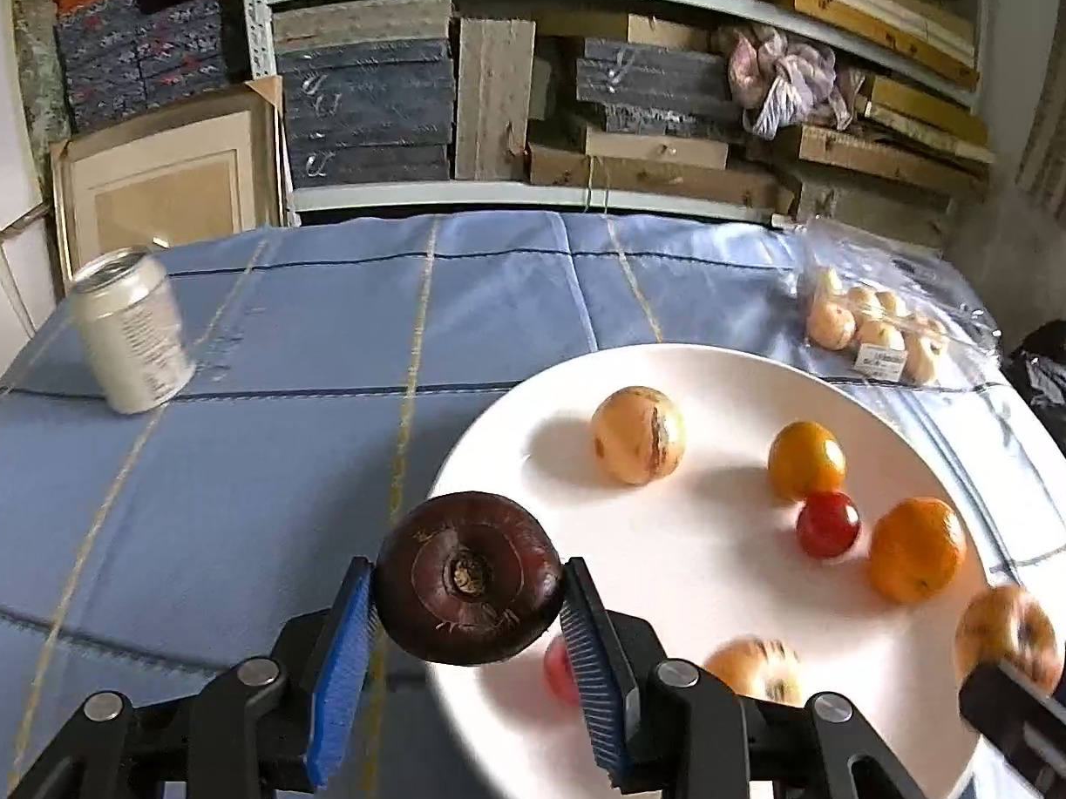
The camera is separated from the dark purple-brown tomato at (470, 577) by 4.5 in.
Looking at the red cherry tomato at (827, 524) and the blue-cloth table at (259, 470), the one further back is the blue-cloth table.
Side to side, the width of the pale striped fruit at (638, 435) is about 1.6 in.
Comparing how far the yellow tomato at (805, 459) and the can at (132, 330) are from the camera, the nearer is the yellow tomato.
